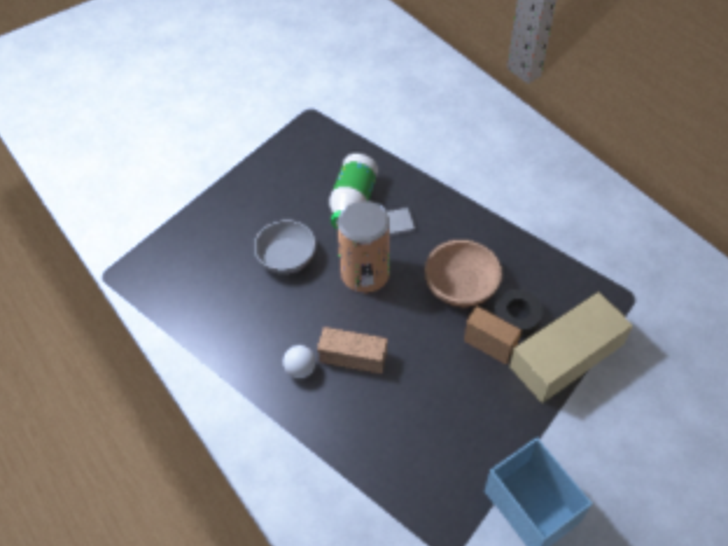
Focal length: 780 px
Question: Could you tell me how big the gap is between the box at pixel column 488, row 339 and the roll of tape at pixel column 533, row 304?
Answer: 1.4 centimeters

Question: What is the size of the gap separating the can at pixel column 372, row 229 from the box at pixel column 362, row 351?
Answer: 8.0 centimeters

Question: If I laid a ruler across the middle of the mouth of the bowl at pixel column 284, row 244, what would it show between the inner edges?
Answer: 8.1 centimeters

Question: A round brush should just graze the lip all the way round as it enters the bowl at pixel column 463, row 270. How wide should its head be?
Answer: 9.4 centimeters

